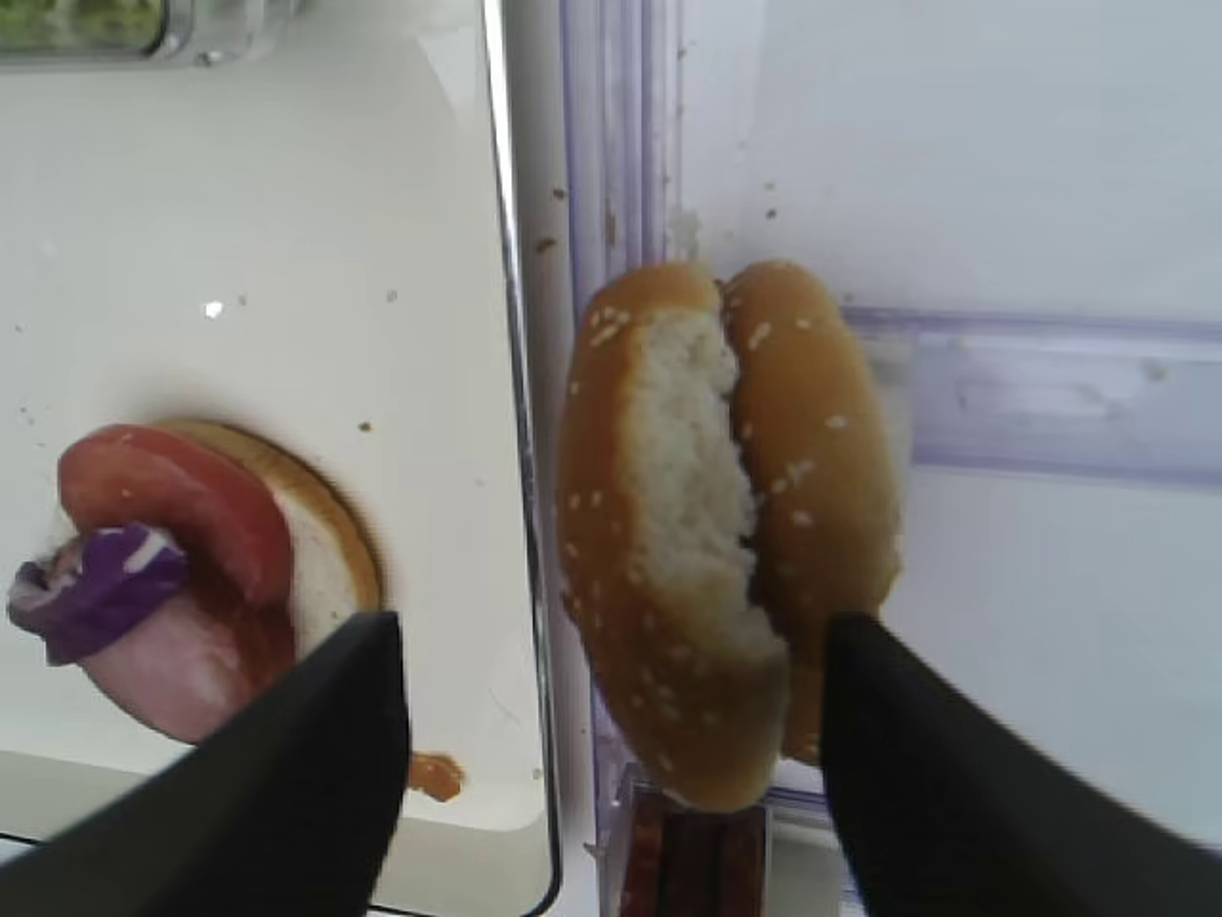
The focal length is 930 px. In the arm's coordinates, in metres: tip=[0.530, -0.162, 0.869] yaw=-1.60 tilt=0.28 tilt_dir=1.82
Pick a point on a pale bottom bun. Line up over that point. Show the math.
Pale bottom bun: at (337, 581)
Going straight down, the gripper lands at: (624, 662)
Gap right in the image ≈ -0.091 m
Gap up in the image ≈ -0.054 m, after correcting for the viewing angle (in raw pixels, the point is above the landing spot)
Image right, in the arm's axes = (cos(yaw), sin(yaw)) = (cos(-1.60), sin(-1.60)) = (-0.029, -1.000)
Image up, in the arm's axes = (-sin(yaw), cos(yaw)) = (1.000, -0.029)
Move = gap right × image right + gap up × image up = -0.091 × (-0.029, -1.000) + (-0.054) × (1.000, -0.029) = (-0.051, 0.093) m
Goal = tip + move = (0.530, -0.162) + (-0.051, 0.093) = (0.479, -0.069) m
Distance to move = √((-0.051)² + 0.093²) = 0.106 m
Lined up before the move (within 0.02 m)? 0.106 ≥ 0.02, so no
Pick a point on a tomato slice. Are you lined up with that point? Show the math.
Tomato slice: at (149, 476)
Going straight down, the gripper lands at: (624, 662)
Gap right in the image ≈ -0.127 m
Gap up in the image ≈ -0.024 m, after correcting for the viewing angle (in raw pixels, the point is above the landing spot)
Image right, in the arm's axes = (cos(yaw), sin(yaw)) = (cos(-1.60), sin(-1.60)) = (-0.029, -1.000)
Image up, in the arm's axes = (-sin(yaw), cos(yaw)) = (1.000, -0.029)
Move = gap right × image right + gap up × image up = -0.127 × (-0.029, -1.000) + (-0.024) × (1.000, -0.029) = (-0.020, 0.128) m
Goal = tip + move = (0.530, -0.162) + (-0.020, 0.128) = (0.510, -0.034) m
Distance to move = √((-0.020)² + 0.128²) = 0.130 m
Lined up (within 0.02 m)? 0.130 ≥ 0.02, so no
